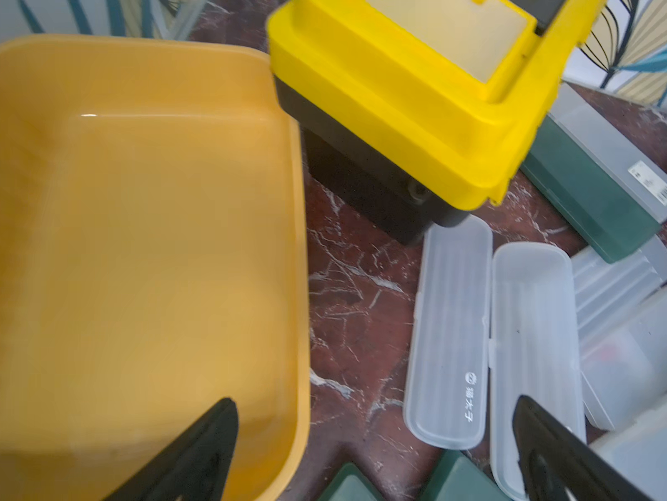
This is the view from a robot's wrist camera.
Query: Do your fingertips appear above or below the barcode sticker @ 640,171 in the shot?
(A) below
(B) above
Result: A
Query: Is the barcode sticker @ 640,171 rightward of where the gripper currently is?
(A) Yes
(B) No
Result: A
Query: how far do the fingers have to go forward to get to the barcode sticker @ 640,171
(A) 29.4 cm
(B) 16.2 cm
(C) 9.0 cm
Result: A
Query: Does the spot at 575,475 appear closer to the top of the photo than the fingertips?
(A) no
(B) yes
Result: A
